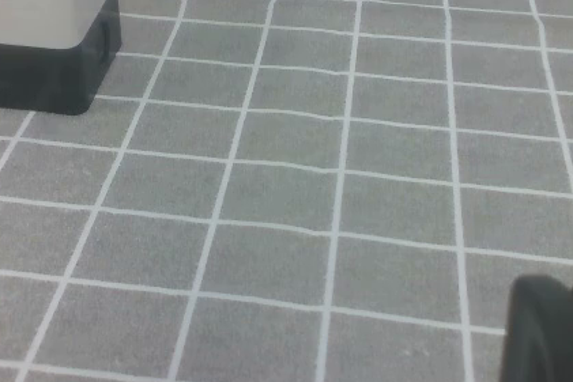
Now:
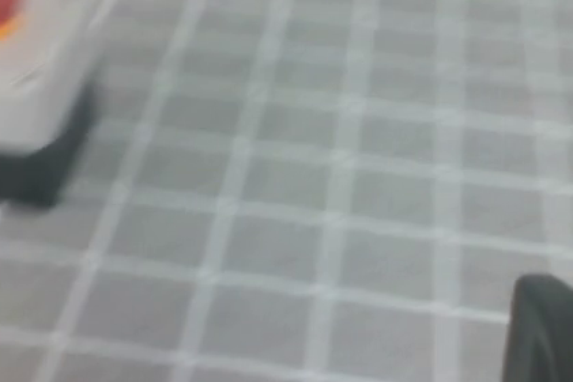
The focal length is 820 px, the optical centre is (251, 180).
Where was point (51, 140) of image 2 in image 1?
[81, 41]
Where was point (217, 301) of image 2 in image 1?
[234, 176]
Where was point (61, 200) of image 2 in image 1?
[91, 108]
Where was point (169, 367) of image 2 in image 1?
[193, 225]
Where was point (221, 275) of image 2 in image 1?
[237, 157]
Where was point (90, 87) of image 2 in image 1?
[112, 7]
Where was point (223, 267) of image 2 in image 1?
[239, 150]
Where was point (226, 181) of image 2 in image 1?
[239, 87]
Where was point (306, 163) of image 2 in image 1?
[313, 72]
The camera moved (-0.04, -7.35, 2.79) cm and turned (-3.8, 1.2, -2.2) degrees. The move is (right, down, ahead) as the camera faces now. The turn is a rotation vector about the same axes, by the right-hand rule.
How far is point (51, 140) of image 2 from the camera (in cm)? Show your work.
Same point in image 1: (81, 41)
Lens distortion: small
With the camera's turn undone = (81, 41) rotated by (3.8, -1.2, 2.2) degrees = (67, -23)
Shift in y = -23 - 140 = -163 px
Pixels from centre = -23 - 180 = -203 px
Depth = (focal length · move down - pixels from centre · move ahead) / shift = (820 · (-7.35) - (-203) · 2.79) / (-163) = (-6027 - (-566.37)) / (-163) = -5460.63 / (-163) = 33.5 cm
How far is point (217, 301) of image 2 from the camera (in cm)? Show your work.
Same point in image 1: (234, 176)
Lens distortion: small
With the camera's turn undone = (234, 176) rotated by (3.8, -1.2, 2.2) degrees = (218, 121)
Shift in y = 121 - 301 = -180 px
Pixels from centre = 121 - 180 = -59 px
Depth = (focal length · move down - pixels from centre · move ahead) / shift = (820 · (-7.35) - (-59) · 2.79) / (-180) = (-6027 - (-164.61)) / (-180) = -5862.39 / (-180) = 32.6 cm
